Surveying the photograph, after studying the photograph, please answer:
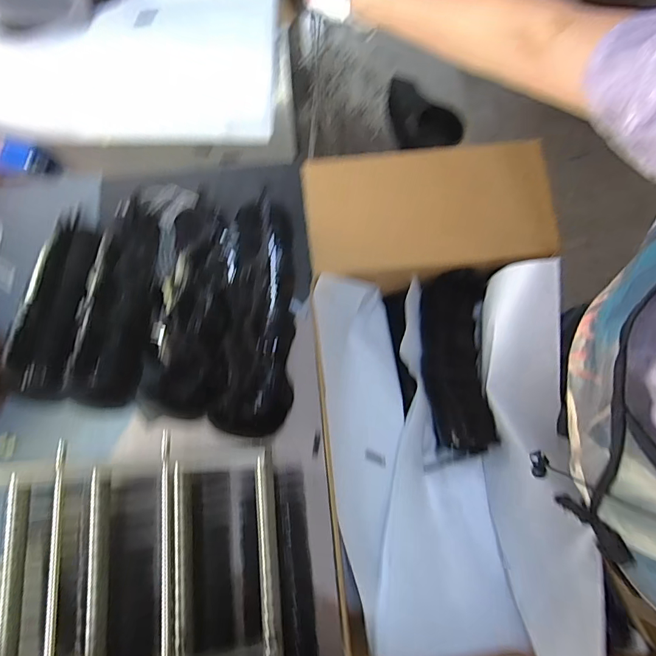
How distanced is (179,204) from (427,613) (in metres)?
0.547

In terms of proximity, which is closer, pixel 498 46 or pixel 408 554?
pixel 498 46

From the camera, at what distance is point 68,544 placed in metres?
0.406

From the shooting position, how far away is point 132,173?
514 millimetres

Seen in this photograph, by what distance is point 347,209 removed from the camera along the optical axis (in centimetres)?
46.8

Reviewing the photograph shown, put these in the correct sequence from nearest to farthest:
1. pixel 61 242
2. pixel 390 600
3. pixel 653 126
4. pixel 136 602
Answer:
pixel 653 126 < pixel 136 602 < pixel 390 600 < pixel 61 242

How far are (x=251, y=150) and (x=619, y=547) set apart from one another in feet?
1.761

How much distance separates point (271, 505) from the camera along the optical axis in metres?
0.357

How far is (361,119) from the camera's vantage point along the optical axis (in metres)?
0.691

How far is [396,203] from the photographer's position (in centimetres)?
47.8

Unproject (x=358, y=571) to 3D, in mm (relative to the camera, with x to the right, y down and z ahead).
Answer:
(33, 262, 432)

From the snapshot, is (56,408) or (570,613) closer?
(570,613)

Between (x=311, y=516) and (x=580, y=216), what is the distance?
1523 millimetres

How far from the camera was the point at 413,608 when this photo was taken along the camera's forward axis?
431 millimetres

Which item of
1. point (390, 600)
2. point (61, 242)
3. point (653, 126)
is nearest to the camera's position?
point (653, 126)

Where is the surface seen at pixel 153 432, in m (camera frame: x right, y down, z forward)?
(-0.188, 0.113, 0.433)

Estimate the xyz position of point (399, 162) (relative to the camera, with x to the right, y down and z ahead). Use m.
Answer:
(0.087, -0.201, 0.486)

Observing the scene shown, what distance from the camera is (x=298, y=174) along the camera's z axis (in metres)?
0.503

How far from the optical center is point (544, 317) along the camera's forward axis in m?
0.434

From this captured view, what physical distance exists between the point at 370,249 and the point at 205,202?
0.214 metres

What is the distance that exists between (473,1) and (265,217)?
302 mm

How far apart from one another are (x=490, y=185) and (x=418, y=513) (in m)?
0.403

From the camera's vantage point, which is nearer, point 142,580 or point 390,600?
point 142,580
